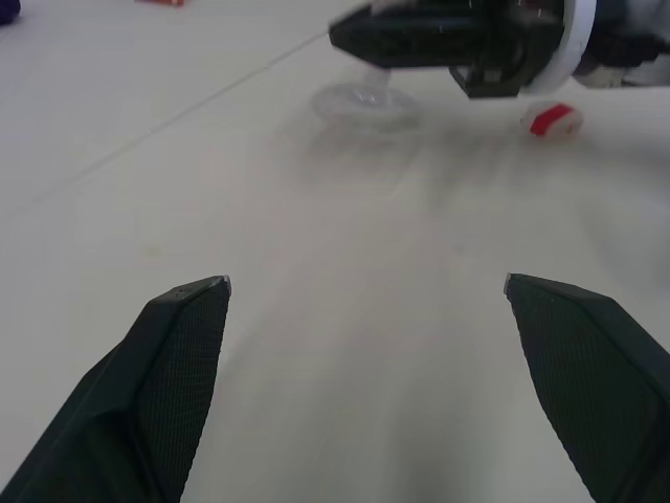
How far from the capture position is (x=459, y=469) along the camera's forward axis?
0.477 feet

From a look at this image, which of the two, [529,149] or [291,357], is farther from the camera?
[529,149]

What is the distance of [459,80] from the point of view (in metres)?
0.222

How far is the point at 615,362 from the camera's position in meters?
0.065

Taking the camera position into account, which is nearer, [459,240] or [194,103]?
[459,240]

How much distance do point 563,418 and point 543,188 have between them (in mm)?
229

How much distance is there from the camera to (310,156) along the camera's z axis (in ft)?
0.939

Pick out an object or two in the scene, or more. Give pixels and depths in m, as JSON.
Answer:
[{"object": "small white-and-red cap", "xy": [548, 119], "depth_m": 0.304}]

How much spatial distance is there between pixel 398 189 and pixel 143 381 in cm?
22.5

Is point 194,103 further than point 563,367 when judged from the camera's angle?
Yes

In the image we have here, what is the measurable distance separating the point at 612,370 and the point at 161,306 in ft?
0.253

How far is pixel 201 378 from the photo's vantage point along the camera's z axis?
8.1 cm

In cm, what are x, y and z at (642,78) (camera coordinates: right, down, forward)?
(16.5, -9.6, 22.0)

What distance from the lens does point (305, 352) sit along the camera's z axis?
17.9cm

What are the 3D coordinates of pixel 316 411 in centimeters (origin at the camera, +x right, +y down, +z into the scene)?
(-0.7, 6.0, 15.9)

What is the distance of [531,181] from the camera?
0.910 feet

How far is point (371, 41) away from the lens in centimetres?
20.3
